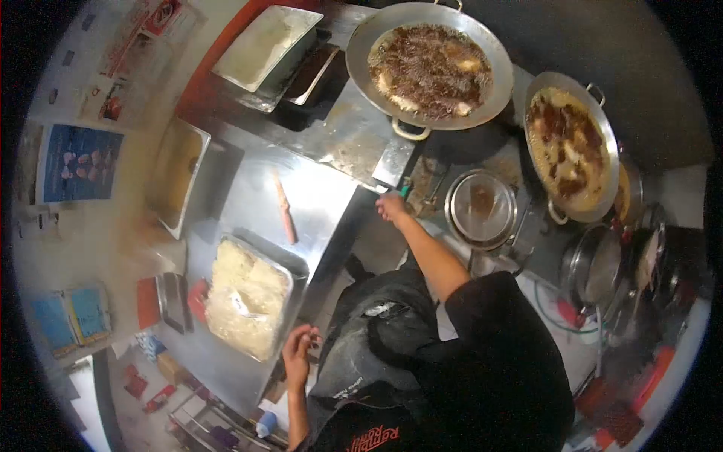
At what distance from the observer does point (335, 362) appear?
1.375ft

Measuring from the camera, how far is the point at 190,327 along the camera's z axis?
0.696m

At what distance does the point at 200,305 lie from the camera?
0.685 m

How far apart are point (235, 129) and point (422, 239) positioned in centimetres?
68.9

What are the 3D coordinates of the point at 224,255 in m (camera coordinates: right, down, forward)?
(-0.416, 0.101, 0.580)

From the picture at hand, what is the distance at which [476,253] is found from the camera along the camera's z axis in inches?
27.17

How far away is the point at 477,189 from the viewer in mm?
711

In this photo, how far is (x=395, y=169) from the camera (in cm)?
71.0

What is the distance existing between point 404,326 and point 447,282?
0.142 metres

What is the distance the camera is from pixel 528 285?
1.286 meters

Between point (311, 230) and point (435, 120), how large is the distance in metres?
0.445

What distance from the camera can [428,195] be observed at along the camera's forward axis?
2.478ft

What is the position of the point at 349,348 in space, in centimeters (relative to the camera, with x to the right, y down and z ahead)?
(-3.6, 26.1, 42.0)

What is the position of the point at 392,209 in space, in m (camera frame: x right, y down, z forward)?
(0.065, -0.028, 0.603)

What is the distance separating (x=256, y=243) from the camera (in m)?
0.636
